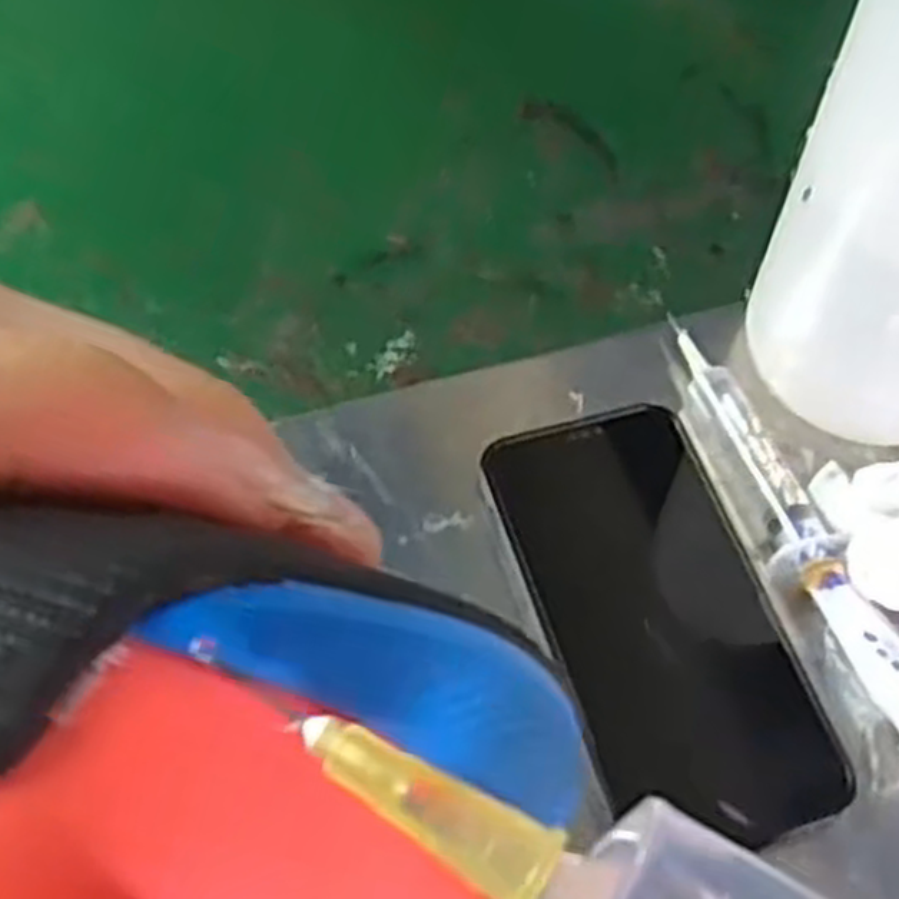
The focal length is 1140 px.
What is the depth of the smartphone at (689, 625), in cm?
35.9
